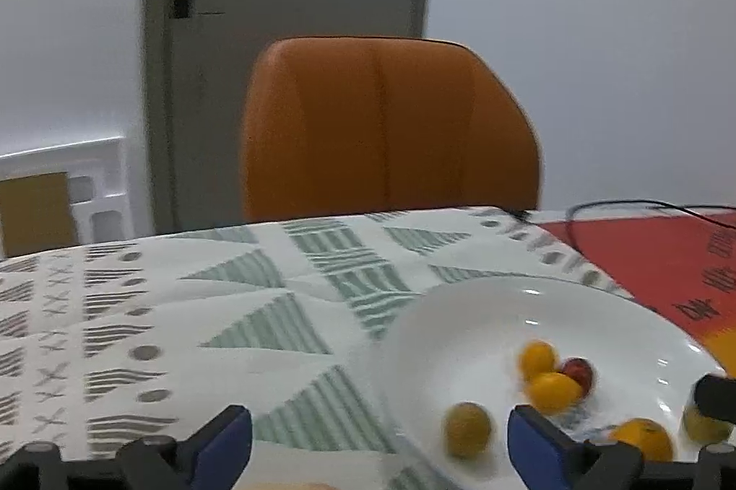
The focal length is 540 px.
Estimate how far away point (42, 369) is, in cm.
28.3
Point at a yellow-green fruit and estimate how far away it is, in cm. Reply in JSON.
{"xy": [469, 430], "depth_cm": 24.8}
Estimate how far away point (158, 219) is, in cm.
160.2
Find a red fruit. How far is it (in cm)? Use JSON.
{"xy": [579, 372], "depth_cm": 29.4}
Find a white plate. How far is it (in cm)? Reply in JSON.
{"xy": [460, 325], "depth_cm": 32.4}
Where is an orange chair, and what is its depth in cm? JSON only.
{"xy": [388, 130], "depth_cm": 78.2}
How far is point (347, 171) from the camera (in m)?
0.739
